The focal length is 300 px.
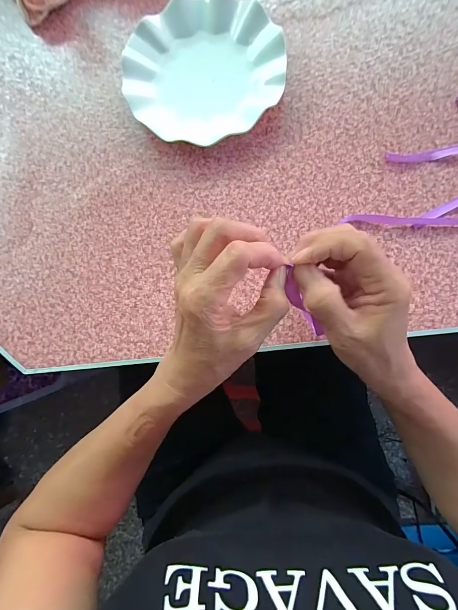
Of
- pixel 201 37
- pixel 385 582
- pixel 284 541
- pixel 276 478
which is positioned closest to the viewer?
pixel 385 582

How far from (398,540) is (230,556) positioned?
0.406ft

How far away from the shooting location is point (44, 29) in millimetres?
393

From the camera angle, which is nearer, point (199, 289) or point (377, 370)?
point (199, 289)

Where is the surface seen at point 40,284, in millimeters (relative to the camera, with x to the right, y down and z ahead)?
(-220, -24, 353)

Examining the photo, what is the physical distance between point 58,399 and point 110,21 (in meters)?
1.147

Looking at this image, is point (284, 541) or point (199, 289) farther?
point (284, 541)

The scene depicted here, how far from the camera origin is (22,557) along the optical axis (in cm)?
24.1

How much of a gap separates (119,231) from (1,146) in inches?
7.47

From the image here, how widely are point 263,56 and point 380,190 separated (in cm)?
20.3

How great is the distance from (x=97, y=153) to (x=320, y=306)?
12.97 inches

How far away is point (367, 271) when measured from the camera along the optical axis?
201 mm

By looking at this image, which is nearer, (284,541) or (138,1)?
(284,541)

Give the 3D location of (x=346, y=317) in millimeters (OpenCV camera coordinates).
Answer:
(82, 8, 208)

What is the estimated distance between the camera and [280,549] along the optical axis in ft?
0.696

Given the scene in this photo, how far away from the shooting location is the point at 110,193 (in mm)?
359

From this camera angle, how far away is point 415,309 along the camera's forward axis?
310mm

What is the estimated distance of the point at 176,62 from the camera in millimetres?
364

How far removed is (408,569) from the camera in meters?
0.185

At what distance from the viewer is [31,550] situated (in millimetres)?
245

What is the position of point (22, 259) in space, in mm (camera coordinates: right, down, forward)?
(-245, -54, 359)

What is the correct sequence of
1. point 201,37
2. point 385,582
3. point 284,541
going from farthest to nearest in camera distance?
point 201,37 → point 284,541 → point 385,582

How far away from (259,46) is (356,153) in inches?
6.56
